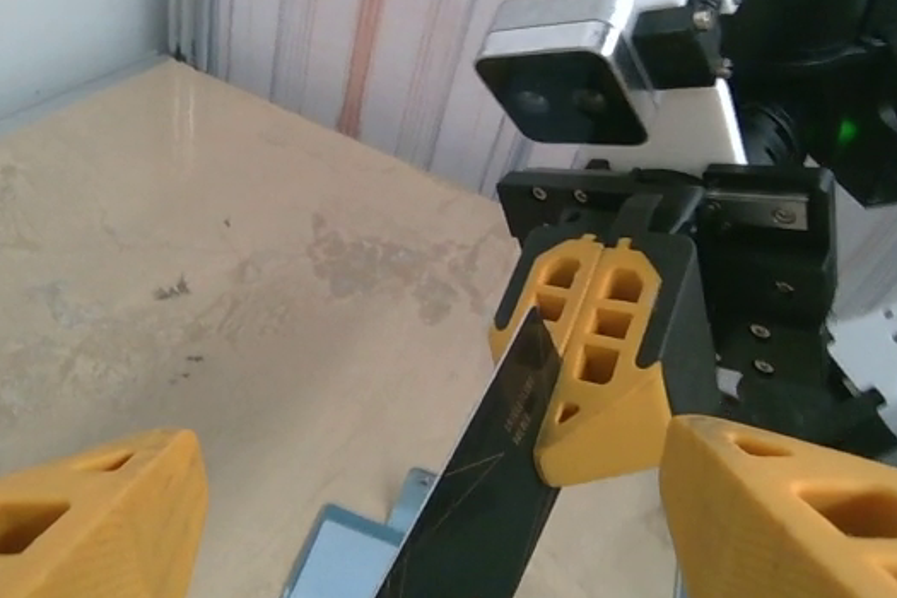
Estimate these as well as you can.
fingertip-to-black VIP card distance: 7 cm
